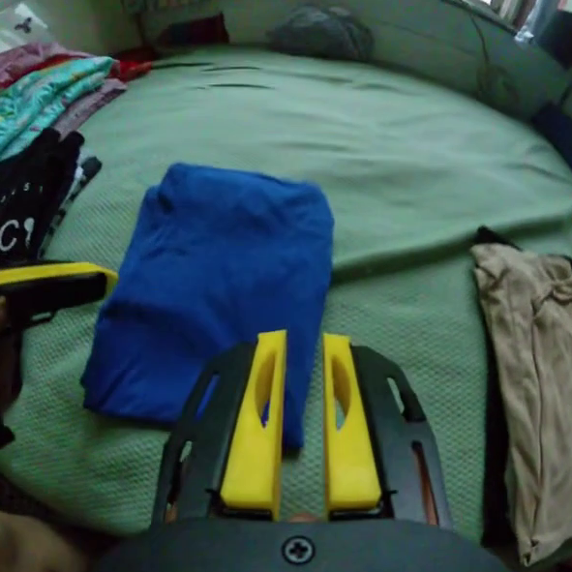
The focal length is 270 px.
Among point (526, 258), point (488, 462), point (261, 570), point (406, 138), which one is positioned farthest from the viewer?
point (406, 138)

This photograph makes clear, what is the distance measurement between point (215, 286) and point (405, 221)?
300 mm

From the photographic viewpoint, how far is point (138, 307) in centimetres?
28.5

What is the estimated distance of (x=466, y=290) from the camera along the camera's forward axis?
325 millimetres

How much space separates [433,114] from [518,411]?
0.89 metres

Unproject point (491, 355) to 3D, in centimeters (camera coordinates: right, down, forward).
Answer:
(26.2, 7.7, 27.5)

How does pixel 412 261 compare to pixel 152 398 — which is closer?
pixel 152 398

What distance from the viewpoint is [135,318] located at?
0.919ft

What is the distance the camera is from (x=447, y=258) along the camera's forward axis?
0.35m

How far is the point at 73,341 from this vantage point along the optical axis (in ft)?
0.95

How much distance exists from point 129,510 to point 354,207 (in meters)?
0.50

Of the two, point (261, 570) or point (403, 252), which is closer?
point (261, 570)

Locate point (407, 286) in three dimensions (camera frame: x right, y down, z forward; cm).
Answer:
(15.8, -0.3, 33.1)

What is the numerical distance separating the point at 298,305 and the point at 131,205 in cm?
32.6

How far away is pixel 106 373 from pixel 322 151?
0.49 m

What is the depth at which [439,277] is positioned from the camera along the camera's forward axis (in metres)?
0.34

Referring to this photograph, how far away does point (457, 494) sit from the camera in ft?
0.62

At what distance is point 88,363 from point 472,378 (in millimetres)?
450

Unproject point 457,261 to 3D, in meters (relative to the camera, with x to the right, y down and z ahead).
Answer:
(0.248, -0.046, 0.351)

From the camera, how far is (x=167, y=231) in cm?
33.5

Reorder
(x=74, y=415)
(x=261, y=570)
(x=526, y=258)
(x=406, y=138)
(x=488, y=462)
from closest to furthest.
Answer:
(x=261, y=570) < (x=488, y=462) < (x=74, y=415) < (x=526, y=258) < (x=406, y=138)

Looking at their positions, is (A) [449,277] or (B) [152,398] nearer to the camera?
(B) [152,398]

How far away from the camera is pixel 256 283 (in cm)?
30.6
